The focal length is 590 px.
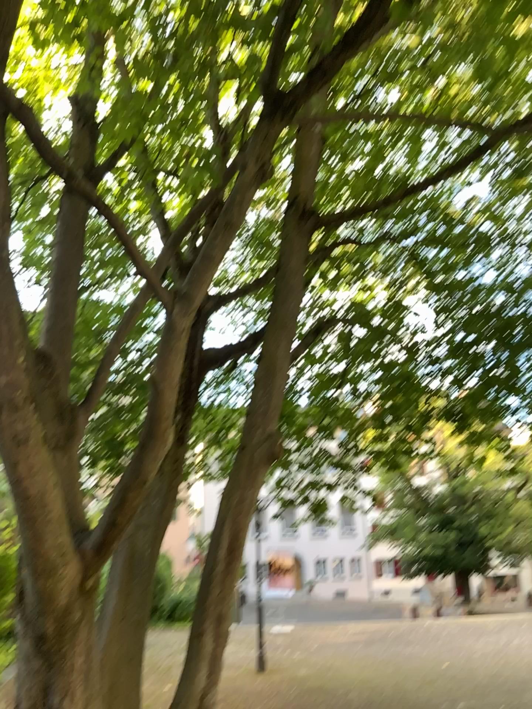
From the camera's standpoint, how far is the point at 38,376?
271 centimetres

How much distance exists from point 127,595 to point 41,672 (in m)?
0.58

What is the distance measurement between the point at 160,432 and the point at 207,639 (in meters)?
1.57

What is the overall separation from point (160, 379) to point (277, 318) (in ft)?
4.34

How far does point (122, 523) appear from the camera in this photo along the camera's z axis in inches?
122

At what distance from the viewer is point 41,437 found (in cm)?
270

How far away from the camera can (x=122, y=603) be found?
348 centimetres

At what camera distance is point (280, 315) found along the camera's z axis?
3.98 meters

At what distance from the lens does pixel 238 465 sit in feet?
12.4

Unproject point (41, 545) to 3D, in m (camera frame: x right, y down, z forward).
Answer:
(-1.12, 1.00, 2.97)

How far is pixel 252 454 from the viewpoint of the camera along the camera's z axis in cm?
378

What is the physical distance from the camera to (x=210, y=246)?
109 inches

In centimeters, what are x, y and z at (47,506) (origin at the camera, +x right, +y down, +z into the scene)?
(-105, 77, 285)

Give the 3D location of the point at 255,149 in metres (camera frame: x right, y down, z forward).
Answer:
(-0.05, -0.91, 2.72)

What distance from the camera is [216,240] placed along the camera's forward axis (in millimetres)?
2773
